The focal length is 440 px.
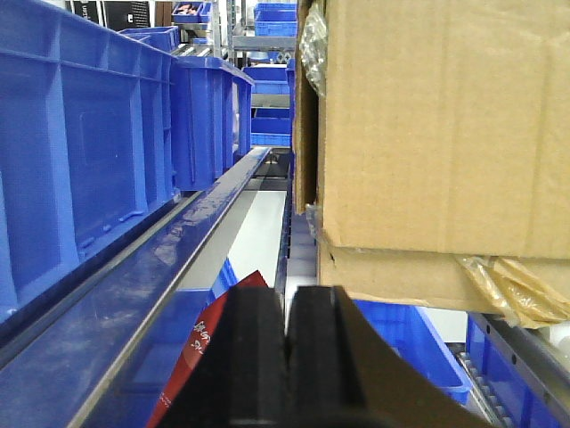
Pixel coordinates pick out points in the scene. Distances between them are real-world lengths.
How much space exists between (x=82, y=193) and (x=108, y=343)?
138 mm

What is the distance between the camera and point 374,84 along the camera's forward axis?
24.4 cm

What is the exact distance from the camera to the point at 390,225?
0.844 ft

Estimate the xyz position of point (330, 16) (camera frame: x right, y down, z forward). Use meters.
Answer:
(0.027, -0.100, 0.244)

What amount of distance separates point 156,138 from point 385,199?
0.948 ft

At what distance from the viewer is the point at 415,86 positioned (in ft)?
0.794

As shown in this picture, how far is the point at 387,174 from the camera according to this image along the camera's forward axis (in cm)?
25.2

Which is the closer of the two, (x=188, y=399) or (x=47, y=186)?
(x=188, y=399)

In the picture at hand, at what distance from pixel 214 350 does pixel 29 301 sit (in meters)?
0.214

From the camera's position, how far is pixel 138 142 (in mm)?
407

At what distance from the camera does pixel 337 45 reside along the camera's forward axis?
24.3 cm

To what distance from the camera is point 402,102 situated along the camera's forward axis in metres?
0.244

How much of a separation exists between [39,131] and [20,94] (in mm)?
24

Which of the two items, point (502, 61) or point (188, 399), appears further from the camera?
point (502, 61)

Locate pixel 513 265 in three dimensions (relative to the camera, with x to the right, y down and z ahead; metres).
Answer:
(0.136, 0.038, 0.263)

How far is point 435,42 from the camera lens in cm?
23.6

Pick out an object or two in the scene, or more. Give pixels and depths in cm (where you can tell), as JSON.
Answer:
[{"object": "red packet", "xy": [198, 347]}, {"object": "cardboard box", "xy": [436, 124], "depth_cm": 24.5}]
